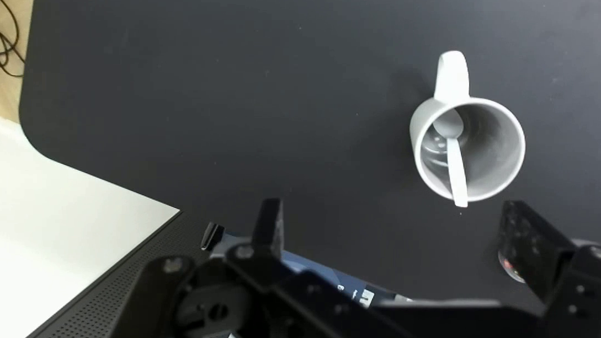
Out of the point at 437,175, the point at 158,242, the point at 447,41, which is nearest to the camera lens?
the point at 437,175

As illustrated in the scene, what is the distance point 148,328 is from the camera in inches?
3.43

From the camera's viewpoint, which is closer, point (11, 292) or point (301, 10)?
point (301, 10)

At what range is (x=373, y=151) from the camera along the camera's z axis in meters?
0.463

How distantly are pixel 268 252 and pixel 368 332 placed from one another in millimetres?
50

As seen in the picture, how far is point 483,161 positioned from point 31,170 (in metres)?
1.293

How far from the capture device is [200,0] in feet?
1.483

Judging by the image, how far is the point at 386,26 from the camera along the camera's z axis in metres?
0.426

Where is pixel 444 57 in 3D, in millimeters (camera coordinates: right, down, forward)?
(123, -96, 341)

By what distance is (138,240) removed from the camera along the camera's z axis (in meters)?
1.126

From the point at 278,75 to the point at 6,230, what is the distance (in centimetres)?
89.5

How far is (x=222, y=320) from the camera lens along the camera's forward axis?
4.59 inches

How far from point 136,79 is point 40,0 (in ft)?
0.460

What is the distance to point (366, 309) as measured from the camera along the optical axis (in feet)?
0.282

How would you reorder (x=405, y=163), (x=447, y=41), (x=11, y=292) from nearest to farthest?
(x=447, y=41) < (x=405, y=163) < (x=11, y=292)

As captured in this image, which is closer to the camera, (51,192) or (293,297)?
(293,297)

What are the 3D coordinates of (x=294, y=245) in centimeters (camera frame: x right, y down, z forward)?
(-0.7, 9.6, 51.2)

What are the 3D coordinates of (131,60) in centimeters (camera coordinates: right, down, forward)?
(-19.7, -12.7, 48.2)

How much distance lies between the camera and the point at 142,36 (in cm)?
47.3

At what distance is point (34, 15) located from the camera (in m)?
0.487

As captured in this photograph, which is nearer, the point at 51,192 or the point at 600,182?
the point at 600,182

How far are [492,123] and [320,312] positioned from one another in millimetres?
331

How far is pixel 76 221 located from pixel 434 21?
1.048m
